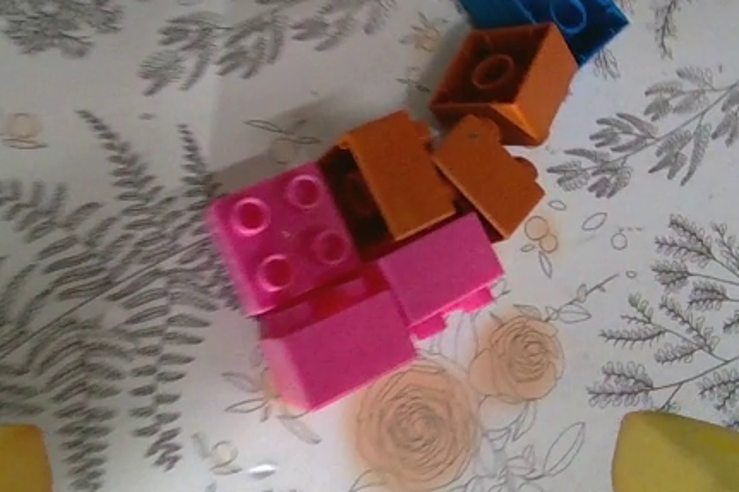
<question>An arrow drawn on the photo from the pink brick located at (x=280, y=232) to the orange-brown brick located at (x=511, y=74) points which way horizontally, left or right?</question>
<answer>right</answer>
<question>From the camera's view, which way should the pink brick located at (x=280, y=232) be slid if it is meant to get closer to the orange-brown brick located at (x=511, y=74) sideways: right or left?</question>
<answer>right</answer>
